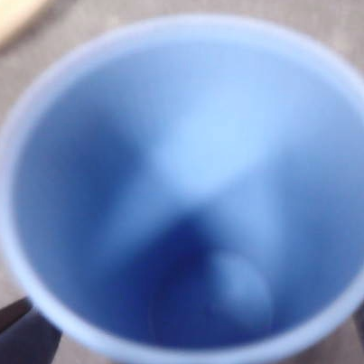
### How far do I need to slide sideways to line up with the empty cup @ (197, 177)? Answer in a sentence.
I'd say 0.2 inches to the left.

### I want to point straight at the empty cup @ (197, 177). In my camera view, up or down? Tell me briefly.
Up, as the camera sees it.

